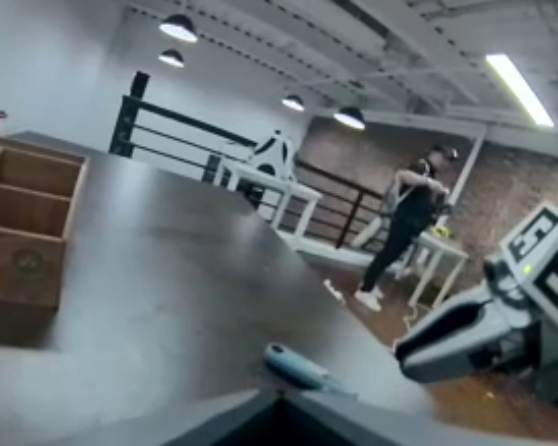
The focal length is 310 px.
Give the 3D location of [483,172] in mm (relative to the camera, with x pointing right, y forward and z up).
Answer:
(2845, 3851, 746)

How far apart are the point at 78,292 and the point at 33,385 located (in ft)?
0.414

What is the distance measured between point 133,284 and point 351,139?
5992 mm

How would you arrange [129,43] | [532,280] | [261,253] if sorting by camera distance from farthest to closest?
[129,43], [261,253], [532,280]

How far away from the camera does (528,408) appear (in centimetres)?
179.5

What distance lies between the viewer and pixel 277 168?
8.033ft

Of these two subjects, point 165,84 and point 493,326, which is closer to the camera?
point 493,326

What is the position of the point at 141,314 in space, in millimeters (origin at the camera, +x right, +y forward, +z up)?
(-139, 286, -91)

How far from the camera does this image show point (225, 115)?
5387 millimetres

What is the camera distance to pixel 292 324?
387 mm

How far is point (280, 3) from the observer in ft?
12.227

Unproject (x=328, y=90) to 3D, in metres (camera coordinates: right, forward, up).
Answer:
(0.935, 5.569, 2.499)

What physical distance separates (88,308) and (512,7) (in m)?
3.361

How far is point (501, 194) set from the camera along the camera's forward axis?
11.660ft

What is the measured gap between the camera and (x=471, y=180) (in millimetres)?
3976

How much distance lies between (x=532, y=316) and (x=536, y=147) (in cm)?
443.8

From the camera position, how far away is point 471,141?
404.0cm

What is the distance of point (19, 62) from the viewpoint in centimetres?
228.5

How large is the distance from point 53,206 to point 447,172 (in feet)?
16.124

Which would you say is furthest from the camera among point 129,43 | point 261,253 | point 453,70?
point 129,43

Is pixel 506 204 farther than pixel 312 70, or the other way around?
pixel 312 70

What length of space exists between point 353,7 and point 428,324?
3.785 metres

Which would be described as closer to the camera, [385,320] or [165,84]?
[385,320]
